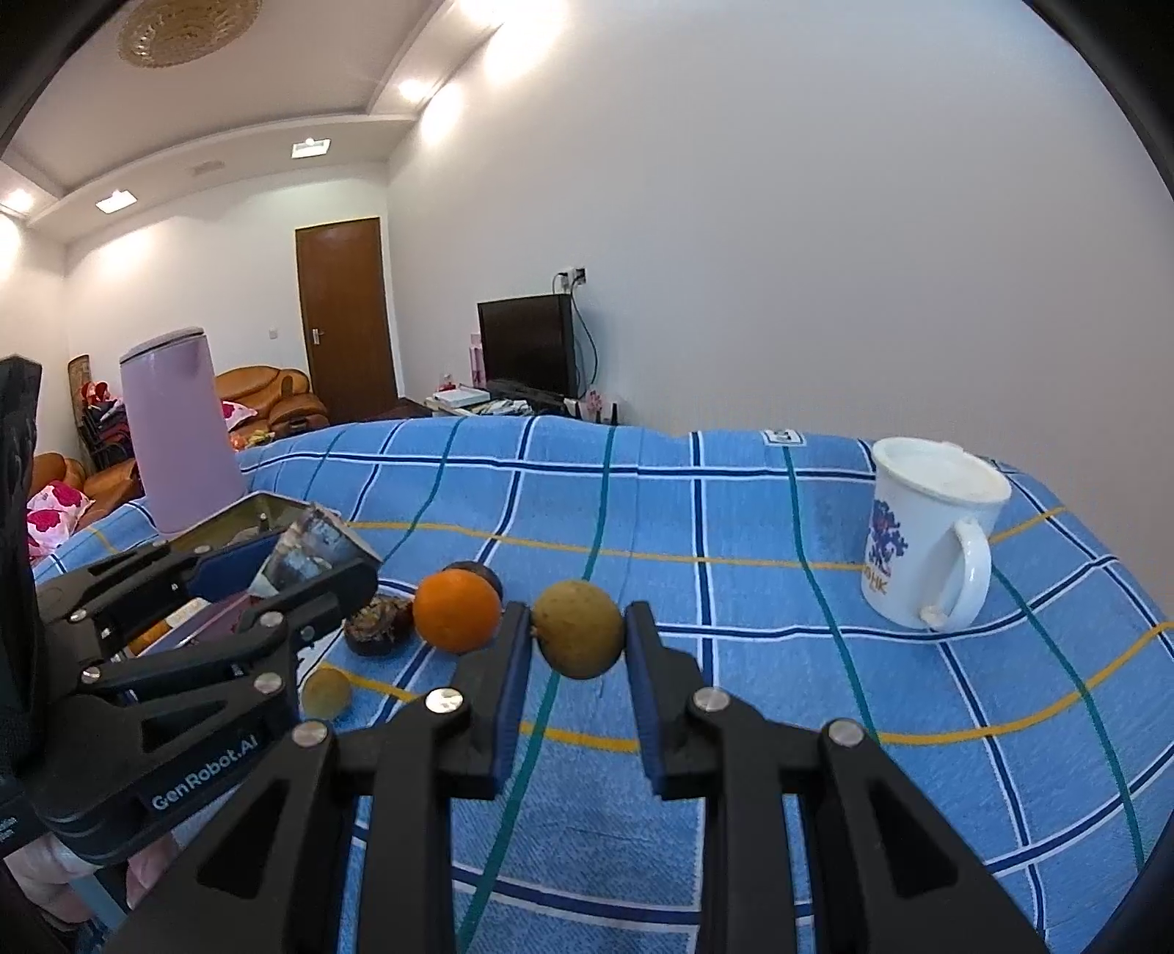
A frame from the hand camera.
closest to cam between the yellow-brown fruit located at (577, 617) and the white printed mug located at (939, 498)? yellow-brown fruit
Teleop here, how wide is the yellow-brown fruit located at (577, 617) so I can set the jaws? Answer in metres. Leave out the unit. 0.022
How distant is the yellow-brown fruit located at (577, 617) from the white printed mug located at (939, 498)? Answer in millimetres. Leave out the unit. 202
